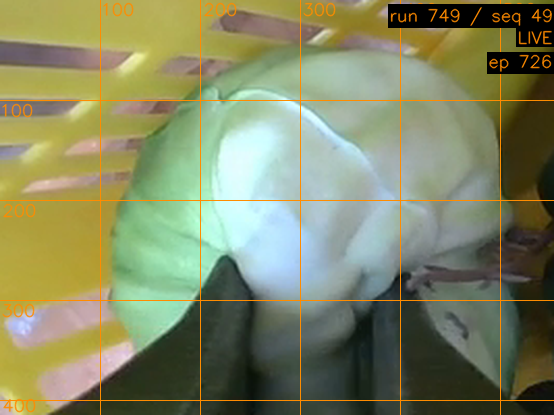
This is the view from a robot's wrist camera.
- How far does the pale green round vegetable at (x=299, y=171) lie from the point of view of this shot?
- 13.0 centimetres.
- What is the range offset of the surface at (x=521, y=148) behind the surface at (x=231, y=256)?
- 7.5 centimetres.
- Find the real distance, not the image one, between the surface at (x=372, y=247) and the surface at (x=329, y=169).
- 1.5 centimetres.
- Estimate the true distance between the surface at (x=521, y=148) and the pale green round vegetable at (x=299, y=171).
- 10.4 centimetres.
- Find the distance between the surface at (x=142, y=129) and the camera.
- 17.9 centimetres.
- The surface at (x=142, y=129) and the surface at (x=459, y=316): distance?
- 8.1 centimetres.
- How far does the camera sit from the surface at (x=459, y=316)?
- 14.0 centimetres.
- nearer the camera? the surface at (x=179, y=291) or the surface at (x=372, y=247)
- The surface at (x=372, y=247).
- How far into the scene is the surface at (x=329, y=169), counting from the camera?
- 13.1 centimetres.
